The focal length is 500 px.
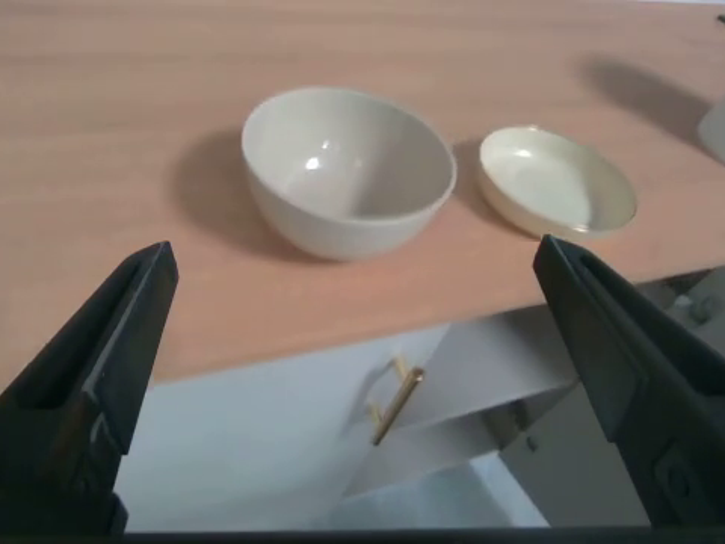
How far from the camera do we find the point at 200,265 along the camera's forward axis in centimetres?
32.6

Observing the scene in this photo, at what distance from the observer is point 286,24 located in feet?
1.901

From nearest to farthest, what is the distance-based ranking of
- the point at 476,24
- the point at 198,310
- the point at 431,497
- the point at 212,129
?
the point at 198,310
the point at 212,129
the point at 476,24
the point at 431,497

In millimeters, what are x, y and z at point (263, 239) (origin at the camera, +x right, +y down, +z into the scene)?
(-73, -24, 354)

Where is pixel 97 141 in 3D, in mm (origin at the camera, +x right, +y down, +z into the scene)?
(-213, -105, 379)

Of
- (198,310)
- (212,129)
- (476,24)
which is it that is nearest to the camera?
(198,310)

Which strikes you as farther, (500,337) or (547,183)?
(500,337)

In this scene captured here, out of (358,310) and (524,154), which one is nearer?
(358,310)

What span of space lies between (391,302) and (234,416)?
0.168 meters

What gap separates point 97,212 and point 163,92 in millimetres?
160

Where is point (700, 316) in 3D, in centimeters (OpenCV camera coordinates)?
(41.8, 5.6, 64.3)

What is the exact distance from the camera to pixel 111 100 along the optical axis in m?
0.415

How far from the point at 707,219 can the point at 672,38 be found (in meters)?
0.483

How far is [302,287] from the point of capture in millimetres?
336

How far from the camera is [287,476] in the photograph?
0.584 m

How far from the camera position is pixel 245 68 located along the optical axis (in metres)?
0.494

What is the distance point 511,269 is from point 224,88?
31.1 cm

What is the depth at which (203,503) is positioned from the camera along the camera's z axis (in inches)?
21.61

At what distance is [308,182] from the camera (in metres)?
0.389

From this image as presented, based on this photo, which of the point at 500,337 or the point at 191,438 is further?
the point at 500,337

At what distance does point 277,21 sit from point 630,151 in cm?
42.7

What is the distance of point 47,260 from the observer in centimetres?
30.1

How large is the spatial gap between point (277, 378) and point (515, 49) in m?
0.549
